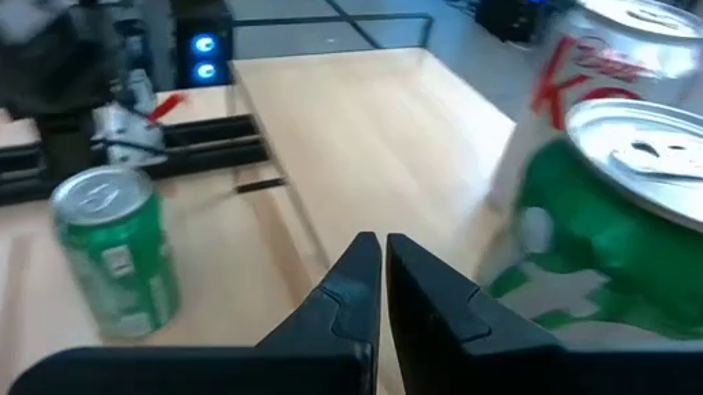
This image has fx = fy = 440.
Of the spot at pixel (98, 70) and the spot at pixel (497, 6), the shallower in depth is the spot at pixel (98, 70).
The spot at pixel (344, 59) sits 41.1 cm from the camera.
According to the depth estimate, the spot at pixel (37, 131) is 40.7 cm from the camera.
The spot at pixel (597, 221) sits 9.2 cm from the camera.
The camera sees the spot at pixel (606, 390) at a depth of 3.6 cm.
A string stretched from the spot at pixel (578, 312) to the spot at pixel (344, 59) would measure 35.2 cm.
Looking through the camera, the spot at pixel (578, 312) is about 10.1 cm away.
